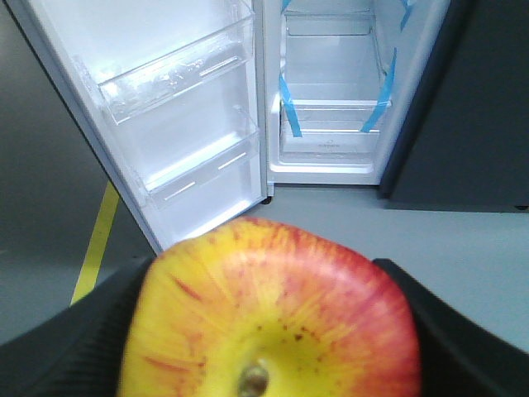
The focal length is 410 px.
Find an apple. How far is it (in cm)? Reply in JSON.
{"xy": [256, 308], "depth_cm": 8.3}
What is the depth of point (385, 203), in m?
1.338
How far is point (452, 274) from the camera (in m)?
1.199
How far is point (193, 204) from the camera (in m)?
1.083
